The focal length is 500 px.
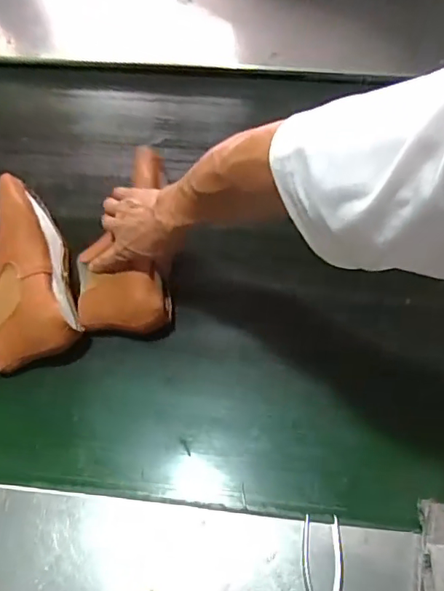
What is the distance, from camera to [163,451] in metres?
0.656

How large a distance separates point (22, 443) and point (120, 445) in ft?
0.431

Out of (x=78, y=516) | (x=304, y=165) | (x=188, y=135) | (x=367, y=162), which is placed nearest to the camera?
(x=367, y=162)

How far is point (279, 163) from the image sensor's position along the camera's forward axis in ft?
1.266

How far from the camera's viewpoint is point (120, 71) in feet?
3.296

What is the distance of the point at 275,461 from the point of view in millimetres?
635

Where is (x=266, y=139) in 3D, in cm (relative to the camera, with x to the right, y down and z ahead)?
(3.5, -11.0, 40.2)

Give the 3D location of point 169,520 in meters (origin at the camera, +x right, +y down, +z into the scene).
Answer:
(-0.064, 0.282, 0.578)

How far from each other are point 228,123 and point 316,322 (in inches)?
17.64

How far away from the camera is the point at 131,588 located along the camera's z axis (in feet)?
1.782

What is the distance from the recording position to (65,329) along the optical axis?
2.271 feet

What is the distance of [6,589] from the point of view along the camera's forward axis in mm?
549

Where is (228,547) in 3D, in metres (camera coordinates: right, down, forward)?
(0.008, 0.308, 0.556)

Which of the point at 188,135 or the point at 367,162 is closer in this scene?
the point at 367,162

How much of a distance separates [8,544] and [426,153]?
60.7 centimetres

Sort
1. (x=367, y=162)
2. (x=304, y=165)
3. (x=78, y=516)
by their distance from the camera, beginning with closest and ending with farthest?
(x=367, y=162) < (x=304, y=165) < (x=78, y=516)

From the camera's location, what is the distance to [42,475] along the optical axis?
63.7 cm

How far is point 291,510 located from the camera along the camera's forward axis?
593 mm

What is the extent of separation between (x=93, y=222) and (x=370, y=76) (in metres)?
0.557

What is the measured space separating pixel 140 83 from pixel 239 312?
0.503m

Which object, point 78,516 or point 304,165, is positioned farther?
point 78,516

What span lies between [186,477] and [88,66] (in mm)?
772
